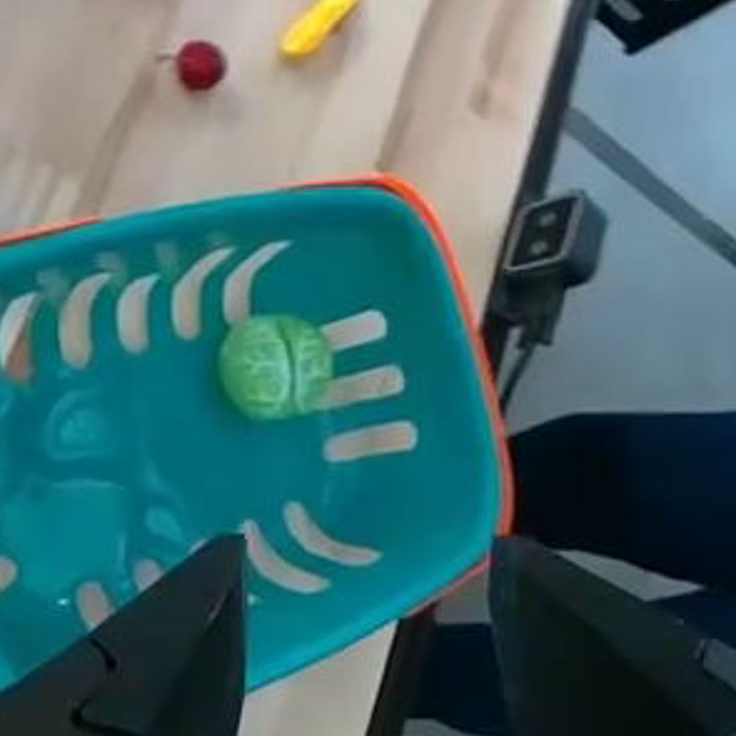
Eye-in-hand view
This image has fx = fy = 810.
would the pale green leafy ball be more than 12 centimeters across
Answer: no
Depth estimate for the pale green leafy ball, please. Roughly is fine.
Answer: 37 centimeters
